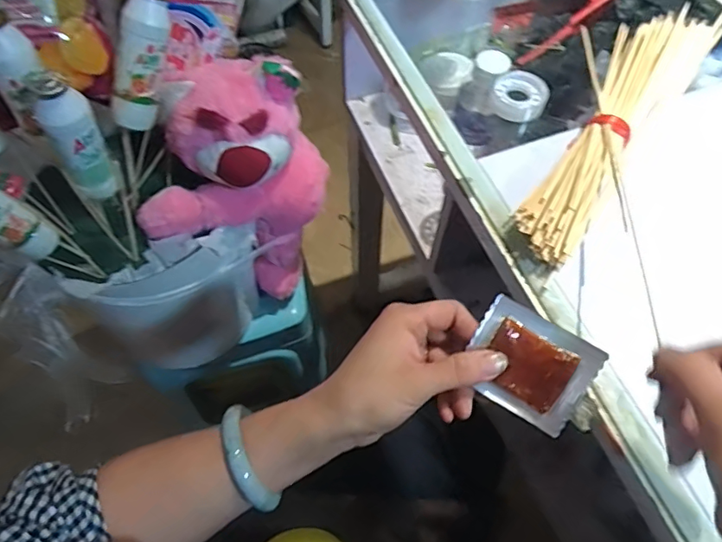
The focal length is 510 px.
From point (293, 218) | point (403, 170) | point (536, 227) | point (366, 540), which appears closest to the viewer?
point (536, 227)

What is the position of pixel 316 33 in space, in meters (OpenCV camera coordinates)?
(-0.161, -0.865, 1.853)

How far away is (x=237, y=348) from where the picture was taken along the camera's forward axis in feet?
2.399

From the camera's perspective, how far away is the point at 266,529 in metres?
0.442

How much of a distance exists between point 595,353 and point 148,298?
0.425 meters

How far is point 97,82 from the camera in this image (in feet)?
1.413

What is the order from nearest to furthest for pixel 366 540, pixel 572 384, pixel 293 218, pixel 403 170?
pixel 572 384 → pixel 366 540 → pixel 293 218 → pixel 403 170

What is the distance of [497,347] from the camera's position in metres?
0.318

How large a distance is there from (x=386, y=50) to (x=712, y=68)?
0.342 m

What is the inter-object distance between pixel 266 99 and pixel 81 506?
1.194ft

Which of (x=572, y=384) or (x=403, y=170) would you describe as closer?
(x=572, y=384)

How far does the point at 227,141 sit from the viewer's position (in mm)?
472

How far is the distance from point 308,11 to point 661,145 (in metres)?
1.527

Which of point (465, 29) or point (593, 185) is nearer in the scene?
point (593, 185)

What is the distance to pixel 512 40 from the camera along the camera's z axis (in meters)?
0.698

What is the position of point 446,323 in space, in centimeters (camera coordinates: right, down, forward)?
(5.4, 3.3, 32.8)

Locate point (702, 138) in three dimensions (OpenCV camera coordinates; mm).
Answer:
(336, -130, 516)

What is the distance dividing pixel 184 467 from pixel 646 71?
19.72 inches

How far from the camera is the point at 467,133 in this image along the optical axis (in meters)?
0.658

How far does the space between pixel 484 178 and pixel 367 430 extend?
0.818 ft

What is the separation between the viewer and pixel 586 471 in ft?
1.637

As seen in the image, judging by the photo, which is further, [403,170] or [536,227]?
[403,170]

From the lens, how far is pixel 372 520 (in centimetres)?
45.9
